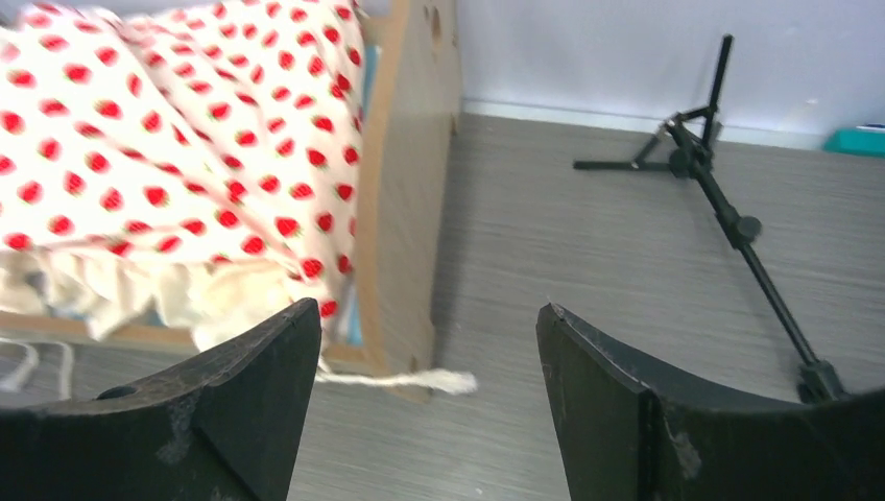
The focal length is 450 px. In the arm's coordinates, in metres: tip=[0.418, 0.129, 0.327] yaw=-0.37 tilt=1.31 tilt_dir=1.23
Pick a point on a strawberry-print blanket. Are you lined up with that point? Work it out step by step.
Strawberry-print blanket: pixel (180, 112)
Where the gripper would land if it went straight down: (471, 411)
Offset right in the picture ≈ -0.226 m
Offset up in the picture ≈ 0.222 m
Picture right, in the arm's axes = (cos(yaw), sin(yaw)) = (cos(-0.37), sin(-0.37)) = (0.932, -0.362)
Picture up, in the arm's axes = (-sin(yaw), cos(yaw)) = (0.362, 0.932)
Move = offset right × picture right + offset up × picture up = -0.226 × (0.932, -0.362) + 0.222 × (0.362, 0.932) = (-0.130, 0.289) m
Target = tip + move = (0.418, 0.129) + (-0.130, 0.289) = (0.288, 0.418) m
Length of the move = √((-0.130)² + 0.289²) = 0.317 m
Lined up (within 0.02 m)? 0.317 ≥ 0.02, so no
